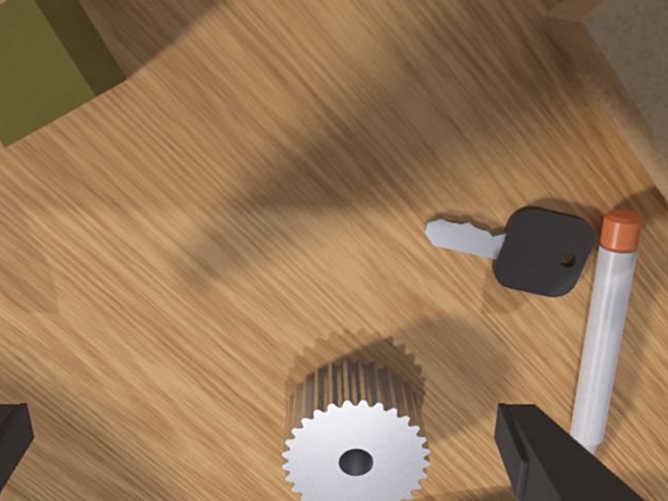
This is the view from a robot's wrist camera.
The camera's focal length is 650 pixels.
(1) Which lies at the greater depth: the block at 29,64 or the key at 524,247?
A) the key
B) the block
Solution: A
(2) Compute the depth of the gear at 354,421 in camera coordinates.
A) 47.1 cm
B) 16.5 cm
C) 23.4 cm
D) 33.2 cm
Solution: B
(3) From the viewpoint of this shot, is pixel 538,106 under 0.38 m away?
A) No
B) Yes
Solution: B
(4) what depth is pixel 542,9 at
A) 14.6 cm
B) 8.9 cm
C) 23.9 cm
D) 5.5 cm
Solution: A
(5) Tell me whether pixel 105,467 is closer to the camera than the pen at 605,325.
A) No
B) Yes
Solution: A
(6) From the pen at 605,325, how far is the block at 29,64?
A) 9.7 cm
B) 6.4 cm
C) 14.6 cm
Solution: C
